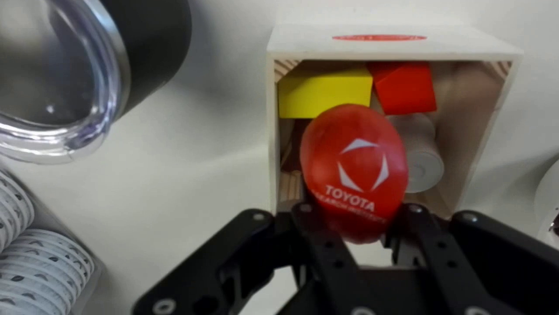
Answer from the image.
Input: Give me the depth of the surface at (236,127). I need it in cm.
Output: 25.9
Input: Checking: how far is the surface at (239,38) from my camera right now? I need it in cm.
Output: 22.0
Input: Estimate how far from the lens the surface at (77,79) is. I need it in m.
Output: 0.125
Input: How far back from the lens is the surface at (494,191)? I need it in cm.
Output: 28.4
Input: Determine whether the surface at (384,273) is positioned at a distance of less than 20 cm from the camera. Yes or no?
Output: yes
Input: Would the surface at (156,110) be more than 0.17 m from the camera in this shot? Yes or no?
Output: yes
